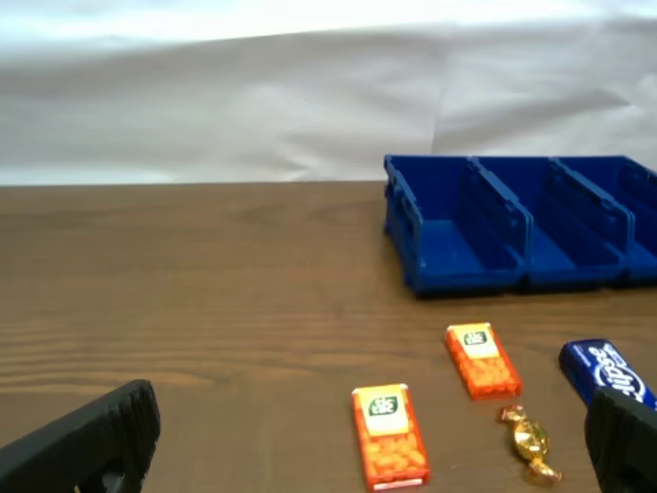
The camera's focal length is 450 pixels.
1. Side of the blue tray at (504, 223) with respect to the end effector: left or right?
Right.
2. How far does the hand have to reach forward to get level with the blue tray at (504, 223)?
12.5 inches.
